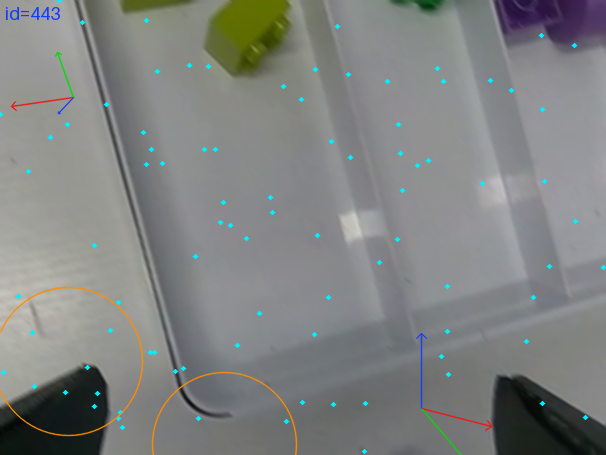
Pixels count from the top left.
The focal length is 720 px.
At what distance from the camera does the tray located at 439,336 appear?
About 33.7 centimetres

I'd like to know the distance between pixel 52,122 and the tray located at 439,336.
About 20.2 centimetres

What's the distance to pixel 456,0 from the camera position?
About 37.2 centimetres

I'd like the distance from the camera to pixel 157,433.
About 31.8 centimetres

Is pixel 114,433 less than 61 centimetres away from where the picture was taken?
Yes

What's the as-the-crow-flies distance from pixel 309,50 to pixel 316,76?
About 1.3 centimetres

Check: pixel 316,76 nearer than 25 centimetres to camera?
No

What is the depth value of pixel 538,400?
About 12.0 centimetres

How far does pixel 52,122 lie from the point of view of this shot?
About 32.8 centimetres

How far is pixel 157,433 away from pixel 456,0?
About 25.7 centimetres

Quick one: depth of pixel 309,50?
About 35.5 centimetres

